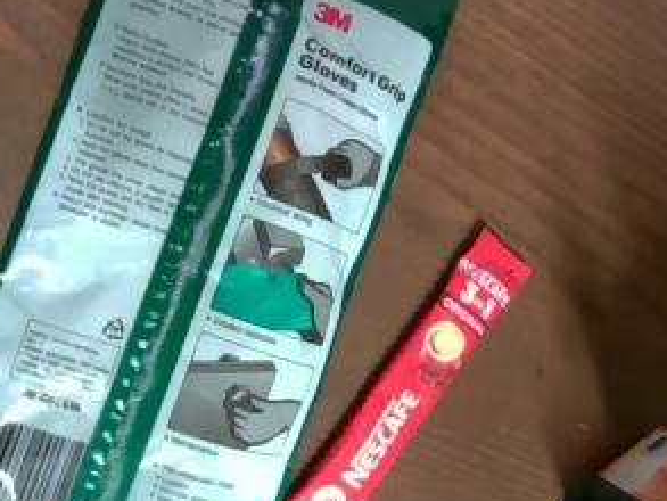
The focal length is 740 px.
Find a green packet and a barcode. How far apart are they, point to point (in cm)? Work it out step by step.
Green packet: pixel (272, 10), depth ≈ 28.3 cm
Barcode: pixel (23, 465), depth ≈ 26.8 cm
Offset in the image plane ≈ 19.2 cm
Depth offset = 28.3 - 26.8 = 1.5 cm
Total distance = √(offset in the image plane² + depth offset²) = √(19.2² + 1.5²) = 19.3 cm
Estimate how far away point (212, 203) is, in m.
0.280
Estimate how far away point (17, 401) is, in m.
0.267
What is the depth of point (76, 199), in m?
0.270
